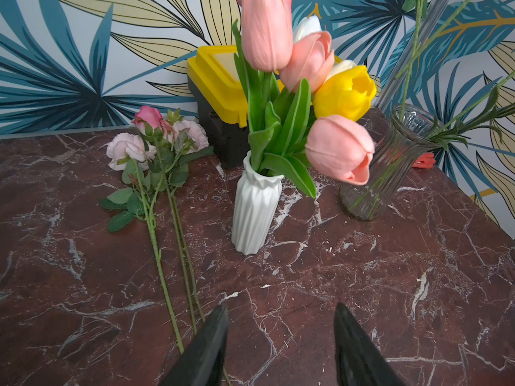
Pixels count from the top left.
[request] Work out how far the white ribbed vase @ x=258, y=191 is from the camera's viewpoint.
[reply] Roughly 271 mm from the viewpoint.
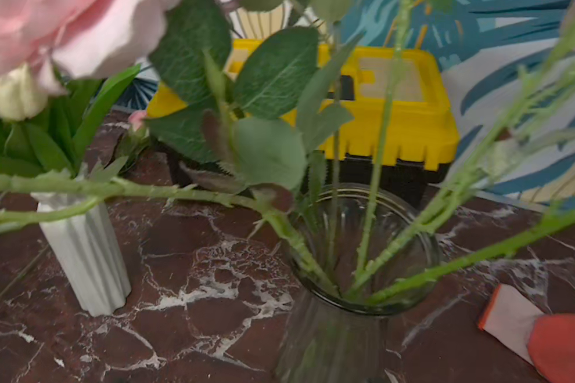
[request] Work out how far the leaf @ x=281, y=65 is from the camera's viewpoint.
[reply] Roughly 154 mm from the viewpoint.
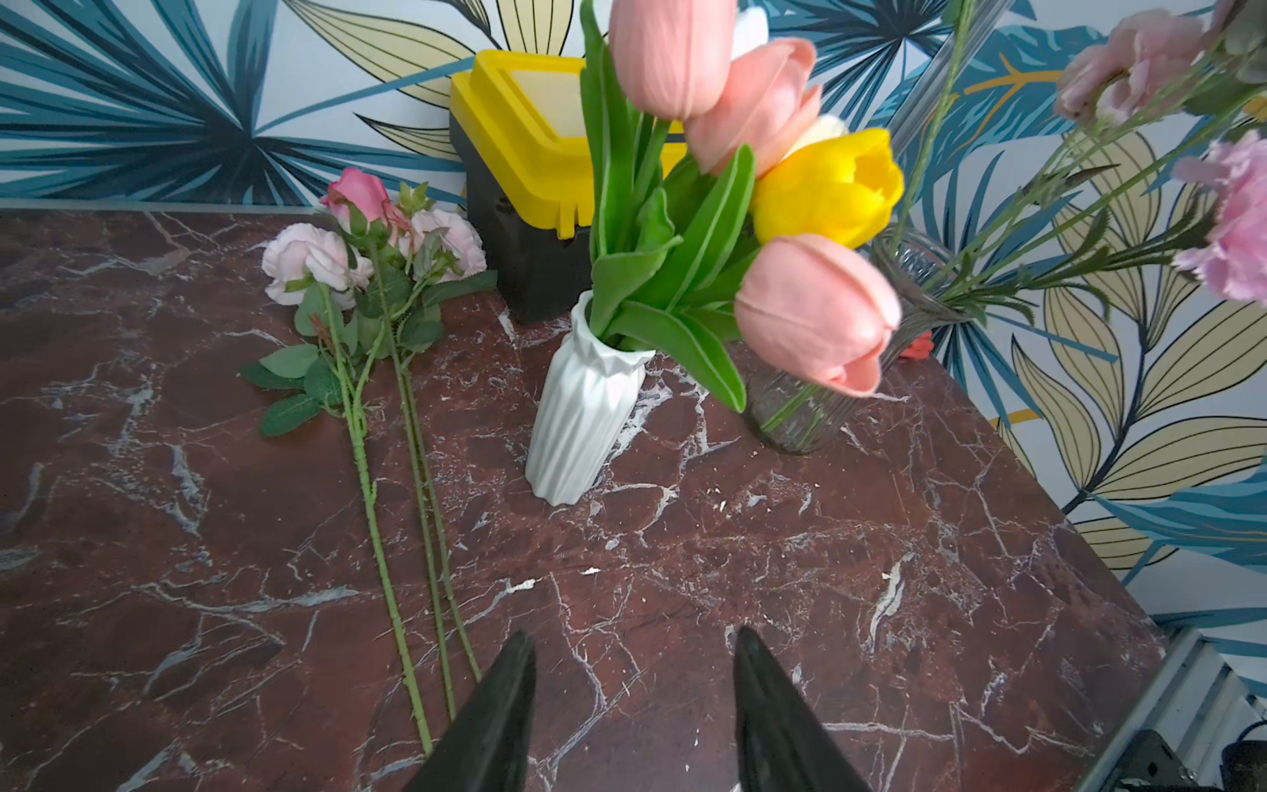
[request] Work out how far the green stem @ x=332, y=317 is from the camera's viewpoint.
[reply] Roughly 377 mm from the viewpoint.
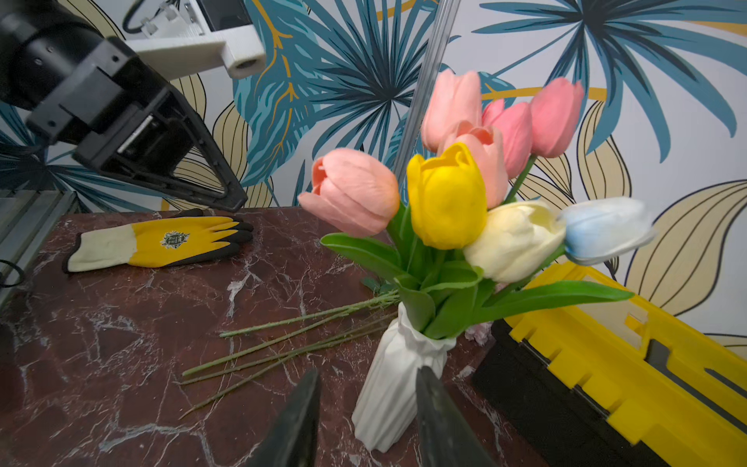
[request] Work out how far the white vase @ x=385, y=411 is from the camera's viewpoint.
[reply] Roughly 249 mm from the viewpoint.
